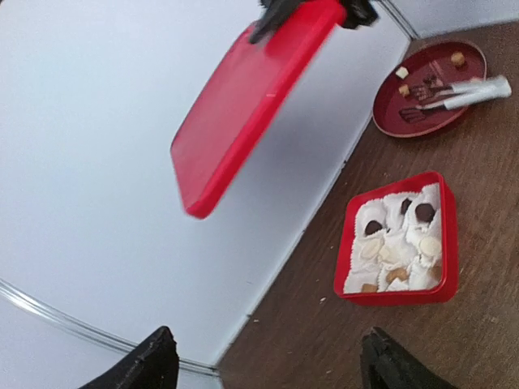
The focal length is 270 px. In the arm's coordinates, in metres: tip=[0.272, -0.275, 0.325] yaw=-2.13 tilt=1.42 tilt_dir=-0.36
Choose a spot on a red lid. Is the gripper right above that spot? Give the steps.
Red lid: at (240, 99)
Spot straight below the gripper: (475, 376)
Gap right in the image: about 0.020 m, after correcting for the viewing angle (in raw pixels, the point is left of the landing spot)
Gap up in the image: about 0.149 m
Image right, in the arm's axes = (cos(yaw), sin(yaw)) = (cos(-2.13), sin(-2.13)) = (-0.531, -0.848)
Image up, in the arm's axes = (-sin(yaw), cos(yaw)) = (0.848, -0.531)
Move = gap right * image right + gap up * image up = 0.020 * (-0.531, -0.848) + 0.149 * (0.848, -0.531) = (0.116, -0.096) m
New position = tip + move = (0.272, -0.275) + (0.116, -0.096) = (0.388, -0.371) m
Distance to move = sqrt(0.116^2 + (-0.096)^2) = 0.151 m
Lined up (within 0.02 m)? 0.151 >= 0.02, so no
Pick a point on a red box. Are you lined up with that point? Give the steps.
Red box: at (443, 292)
Spot straight below the gripper: (475, 376)
Gap right in the image: about 0.008 m, after correcting for the viewing angle (in raw pixels, the point is left of the landing spot)
Gap up in the image: about 0.111 m
Image right, in the arm's axes = (cos(yaw), sin(yaw)) = (cos(-2.13), sin(-2.13)) = (-0.531, -0.848)
Image up, in the arm's axes = (-sin(yaw), cos(yaw)) = (0.848, -0.531)
Move = gap right * image right + gap up * image up = 0.008 * (-0.531, -0.848) + 0.111 * (0.848, -0.531) = (0.090, -0.066) m
New position = tip + move = (0.272, -0.275) + (0.090, -0.066) = (0.362, -0.341) m
Distance to move = sqrt(0.090^2 + (-0.066)^2) = 0.112 m
Lined up (within 0.02 m)? 0.112 >= 0.02, so no
